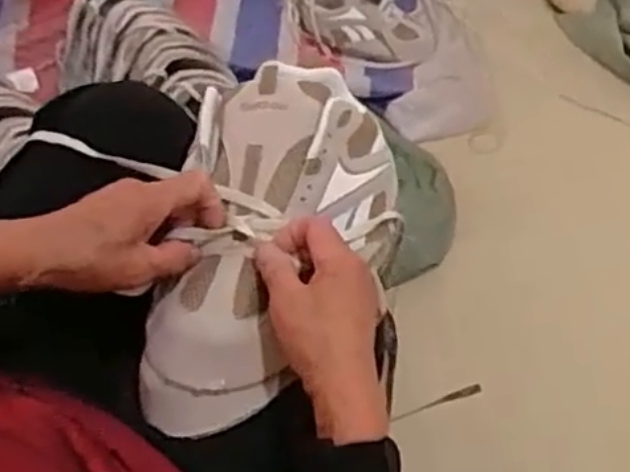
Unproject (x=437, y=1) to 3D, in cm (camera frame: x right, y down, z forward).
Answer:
(22.8, -43.8, 152.5)

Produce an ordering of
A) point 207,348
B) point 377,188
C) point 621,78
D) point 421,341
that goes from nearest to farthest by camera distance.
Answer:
point 207,348, point 377,188, point 421,341, point 621,78

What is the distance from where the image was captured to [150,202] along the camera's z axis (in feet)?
1.697

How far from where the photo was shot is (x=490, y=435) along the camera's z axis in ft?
3.222

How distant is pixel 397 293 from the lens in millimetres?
1181

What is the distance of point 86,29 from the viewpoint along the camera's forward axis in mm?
1302

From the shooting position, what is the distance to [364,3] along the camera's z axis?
4.646 ft

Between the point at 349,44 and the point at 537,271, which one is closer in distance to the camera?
the point at 537,271

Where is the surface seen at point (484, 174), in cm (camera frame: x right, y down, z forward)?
(26.6, -9.7, 127.5)

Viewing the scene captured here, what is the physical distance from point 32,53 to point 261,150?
98.7 centimetres

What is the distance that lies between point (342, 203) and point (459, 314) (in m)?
0.594

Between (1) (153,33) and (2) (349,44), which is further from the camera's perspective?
(2) (349,44)

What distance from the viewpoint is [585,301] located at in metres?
1.081

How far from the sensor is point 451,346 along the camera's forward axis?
1.094 m

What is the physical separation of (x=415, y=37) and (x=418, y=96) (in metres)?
0.140

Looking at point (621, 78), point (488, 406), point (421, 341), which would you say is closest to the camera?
point (488, 406)

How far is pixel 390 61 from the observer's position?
140.2cm

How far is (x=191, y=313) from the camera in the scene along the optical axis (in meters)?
0.524

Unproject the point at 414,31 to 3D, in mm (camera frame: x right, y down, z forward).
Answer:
(176, -362, 1442)

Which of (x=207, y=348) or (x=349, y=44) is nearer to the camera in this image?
(x=207, y=348)

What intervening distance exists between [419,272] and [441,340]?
0.097 metres

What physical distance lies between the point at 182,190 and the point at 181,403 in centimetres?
13.5

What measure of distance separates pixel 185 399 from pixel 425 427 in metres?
0.556
